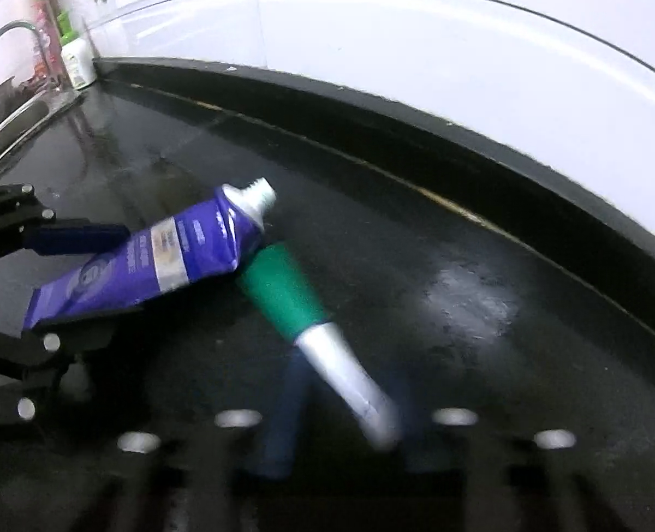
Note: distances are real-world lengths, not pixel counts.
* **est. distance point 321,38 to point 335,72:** 0.025 m
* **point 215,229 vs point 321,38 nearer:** point 215,229
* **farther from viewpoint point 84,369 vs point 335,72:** point 335,72
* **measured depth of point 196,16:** 0.226 m
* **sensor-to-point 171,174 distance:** 0.216 m
